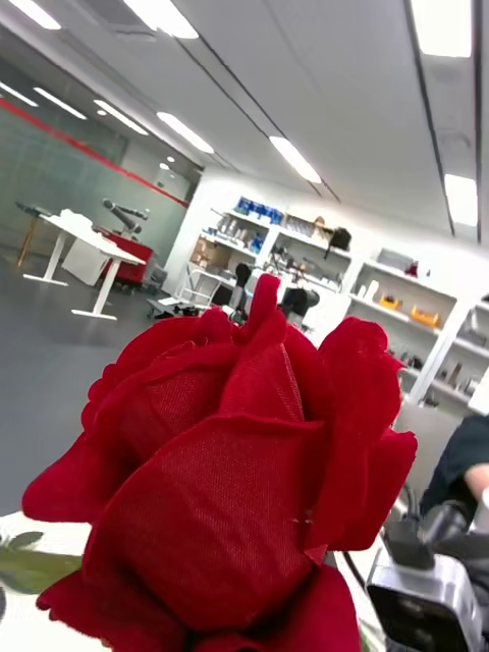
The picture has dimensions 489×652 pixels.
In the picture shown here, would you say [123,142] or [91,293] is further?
[123,142]

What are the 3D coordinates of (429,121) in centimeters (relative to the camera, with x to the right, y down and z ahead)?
(149.6, -164.0, 316.5)

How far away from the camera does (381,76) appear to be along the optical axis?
2.922 metres

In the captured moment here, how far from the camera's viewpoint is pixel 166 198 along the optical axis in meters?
7.157

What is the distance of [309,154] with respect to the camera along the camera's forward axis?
16.618 feet

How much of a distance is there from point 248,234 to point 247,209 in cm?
46.3

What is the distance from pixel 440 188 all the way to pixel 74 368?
4064 mm

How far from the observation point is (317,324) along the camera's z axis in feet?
9.782

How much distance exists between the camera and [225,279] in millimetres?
6764

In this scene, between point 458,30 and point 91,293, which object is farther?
point 91,293

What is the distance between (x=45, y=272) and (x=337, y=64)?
13.497 feet

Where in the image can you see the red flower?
(223,479)

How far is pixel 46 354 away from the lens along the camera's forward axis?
3.036 metres

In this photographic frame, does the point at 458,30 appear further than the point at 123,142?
No

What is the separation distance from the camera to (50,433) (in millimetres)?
2116

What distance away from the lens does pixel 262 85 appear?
3838mm

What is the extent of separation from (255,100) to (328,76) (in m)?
1.198

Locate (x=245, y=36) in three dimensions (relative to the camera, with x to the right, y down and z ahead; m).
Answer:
(0.021, -2.334, 3.174)
